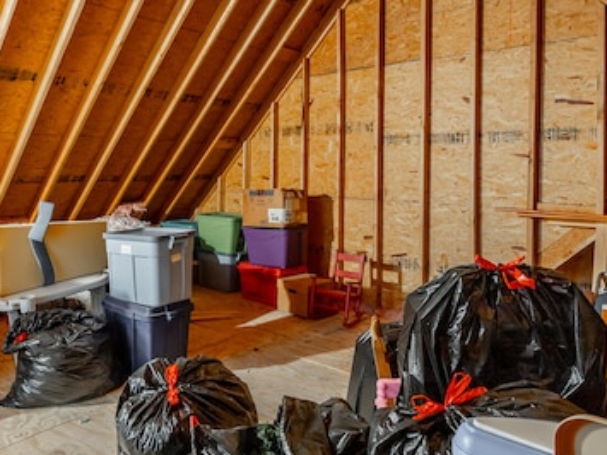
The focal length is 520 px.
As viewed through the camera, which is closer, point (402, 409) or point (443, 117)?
point (402, 409)

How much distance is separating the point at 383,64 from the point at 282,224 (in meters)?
1.65

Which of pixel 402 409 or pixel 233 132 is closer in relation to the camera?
pixel 402 409

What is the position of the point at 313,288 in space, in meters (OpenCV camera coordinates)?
(0.06, 0.51, 4.53)

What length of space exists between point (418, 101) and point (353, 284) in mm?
1608

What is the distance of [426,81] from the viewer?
439cm

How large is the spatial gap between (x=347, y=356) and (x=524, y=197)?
1.77 meters

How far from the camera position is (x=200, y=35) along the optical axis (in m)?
4.05

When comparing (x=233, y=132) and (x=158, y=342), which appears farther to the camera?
(x=233, y=132)

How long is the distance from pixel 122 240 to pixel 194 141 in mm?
2346

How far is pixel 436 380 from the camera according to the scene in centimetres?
164

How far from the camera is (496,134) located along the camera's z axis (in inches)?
165

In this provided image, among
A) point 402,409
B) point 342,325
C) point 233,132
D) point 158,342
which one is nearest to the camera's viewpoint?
point 402,409

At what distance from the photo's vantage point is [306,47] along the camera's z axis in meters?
4.98

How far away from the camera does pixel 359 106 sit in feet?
15.7

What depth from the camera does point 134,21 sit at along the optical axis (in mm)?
3405

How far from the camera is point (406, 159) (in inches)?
181

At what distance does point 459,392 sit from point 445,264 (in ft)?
10.4

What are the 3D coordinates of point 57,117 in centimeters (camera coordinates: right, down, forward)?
(-193, -87, 378)

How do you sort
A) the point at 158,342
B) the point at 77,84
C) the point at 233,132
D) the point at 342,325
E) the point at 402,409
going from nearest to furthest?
the point at 402,409
the point at 158,342
the point at 77,84
the point at 342,325
the point at 233,132

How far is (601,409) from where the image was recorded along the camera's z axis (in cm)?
174

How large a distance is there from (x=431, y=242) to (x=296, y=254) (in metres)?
1.18

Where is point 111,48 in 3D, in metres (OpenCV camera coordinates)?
(-1.37, -1.28, 3.49)
